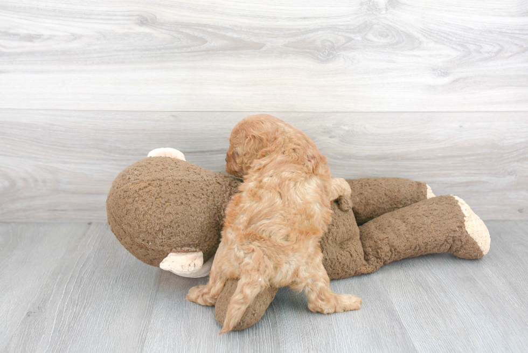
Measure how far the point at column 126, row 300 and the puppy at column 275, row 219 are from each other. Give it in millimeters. 268 mm
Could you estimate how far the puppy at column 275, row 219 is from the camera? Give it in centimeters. 65.7 cm
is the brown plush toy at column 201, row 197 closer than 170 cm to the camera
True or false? True
